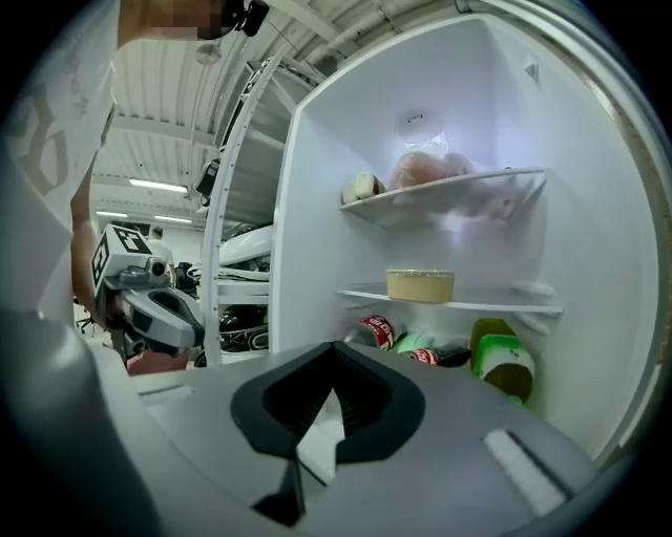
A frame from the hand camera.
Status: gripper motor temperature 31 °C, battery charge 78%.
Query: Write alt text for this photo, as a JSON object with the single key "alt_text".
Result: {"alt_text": "Fisheye view from a gripper facing an open fridge with food and bottles inside, with a person holding another gripper device at left."}
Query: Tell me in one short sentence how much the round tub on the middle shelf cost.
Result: I can't tell from the photo what the tub cost.
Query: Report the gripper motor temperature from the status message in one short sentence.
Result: The gripper motor temperature is 31 °C.
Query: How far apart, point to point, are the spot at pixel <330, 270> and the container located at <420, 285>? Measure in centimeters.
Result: About 18.9 centimetres
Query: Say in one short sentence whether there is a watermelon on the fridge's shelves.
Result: No, there is no watermelon on the fridge's shelves.
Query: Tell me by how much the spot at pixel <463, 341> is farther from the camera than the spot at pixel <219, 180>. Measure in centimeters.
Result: About 7.8 centimetres
